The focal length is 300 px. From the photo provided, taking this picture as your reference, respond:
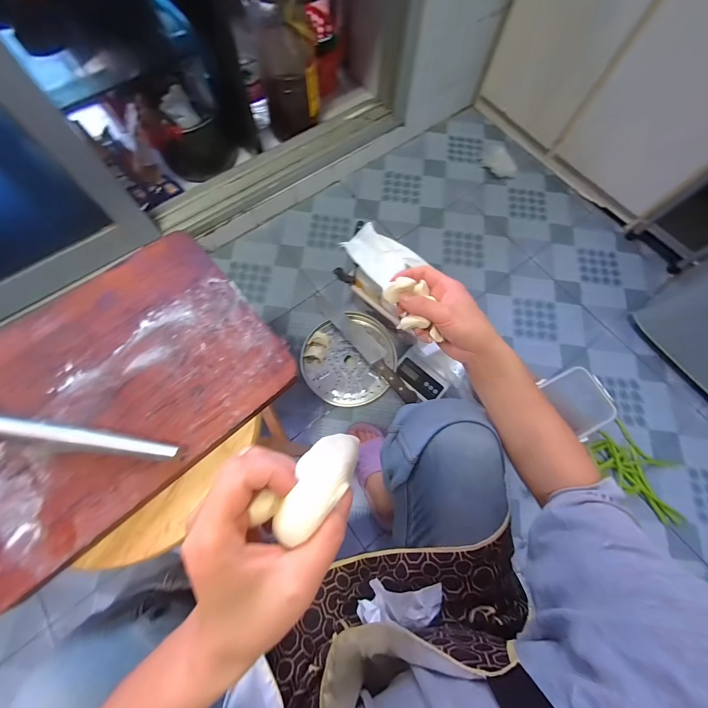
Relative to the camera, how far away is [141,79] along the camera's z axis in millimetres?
703

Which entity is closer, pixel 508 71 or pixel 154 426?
pixel 154 426

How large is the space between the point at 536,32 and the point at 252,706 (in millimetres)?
1411

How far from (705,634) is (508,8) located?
1.25m

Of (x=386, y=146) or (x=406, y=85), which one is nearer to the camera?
(x=406, y=85)

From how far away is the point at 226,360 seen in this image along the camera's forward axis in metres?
0.33

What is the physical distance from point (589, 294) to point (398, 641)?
3.097ft

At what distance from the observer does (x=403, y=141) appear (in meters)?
0.98

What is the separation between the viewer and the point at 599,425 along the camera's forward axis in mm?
752

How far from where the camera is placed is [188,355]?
1.085 feet

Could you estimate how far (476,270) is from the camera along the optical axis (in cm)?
87.8

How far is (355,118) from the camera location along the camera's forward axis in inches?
34.95

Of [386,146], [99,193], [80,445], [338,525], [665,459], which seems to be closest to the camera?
[338,525]

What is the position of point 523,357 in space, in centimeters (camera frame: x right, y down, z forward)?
(49.3, 1.1, 86.4)

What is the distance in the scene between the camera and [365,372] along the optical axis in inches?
28.76

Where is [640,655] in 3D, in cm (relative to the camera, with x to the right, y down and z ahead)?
(17.7, 18.6, 18.4)

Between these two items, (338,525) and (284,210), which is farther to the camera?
(284,210)

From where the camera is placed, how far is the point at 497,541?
1.134 ft

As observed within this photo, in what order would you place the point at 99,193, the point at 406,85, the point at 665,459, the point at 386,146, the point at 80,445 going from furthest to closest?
1. the point at 386,146
2. the point at 406,85
3. the point at 665,459
4. the point at 99,193
5. the point at 80,445

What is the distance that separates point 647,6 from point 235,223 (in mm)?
1017

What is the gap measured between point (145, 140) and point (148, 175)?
0.08 m

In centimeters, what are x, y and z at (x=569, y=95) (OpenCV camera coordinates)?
(55.9, -67.1, 77.3)

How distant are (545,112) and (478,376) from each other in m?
0.96
